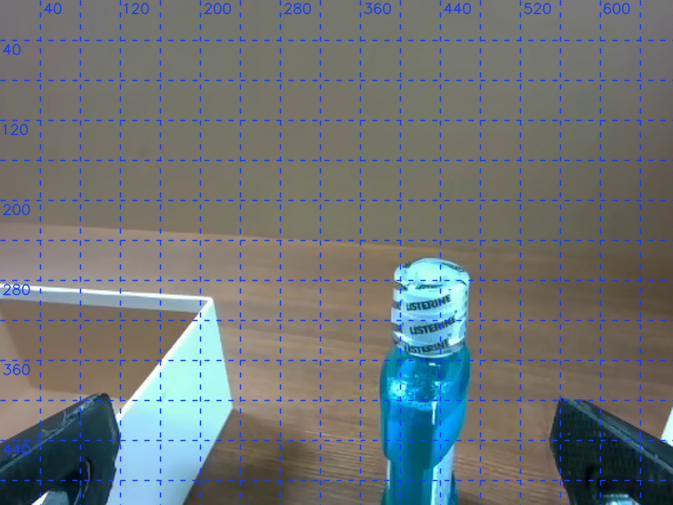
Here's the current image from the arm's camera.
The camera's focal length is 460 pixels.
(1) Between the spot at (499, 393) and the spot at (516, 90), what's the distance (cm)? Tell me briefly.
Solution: About 33.9 cm.
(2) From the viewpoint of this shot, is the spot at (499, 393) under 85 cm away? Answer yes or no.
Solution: Yes
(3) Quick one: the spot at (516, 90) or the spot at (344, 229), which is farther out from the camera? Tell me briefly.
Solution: Farther: the spot at (344, 229)
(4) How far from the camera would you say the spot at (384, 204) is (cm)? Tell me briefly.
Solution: About 60.9 cm from the camera.
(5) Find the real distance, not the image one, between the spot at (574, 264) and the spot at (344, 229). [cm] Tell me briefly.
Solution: Around 30.0 cm.
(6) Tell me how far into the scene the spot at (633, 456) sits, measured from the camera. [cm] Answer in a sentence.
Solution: The spot at (633, 456) sits about 7.0 cm away.
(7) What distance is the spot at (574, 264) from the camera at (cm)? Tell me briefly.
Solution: Somewhere near 55.9 cm.
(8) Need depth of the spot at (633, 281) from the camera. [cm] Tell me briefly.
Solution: 51.7 cm or so.
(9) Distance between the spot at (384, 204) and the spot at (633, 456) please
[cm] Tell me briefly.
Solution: Around 54.8 cm.
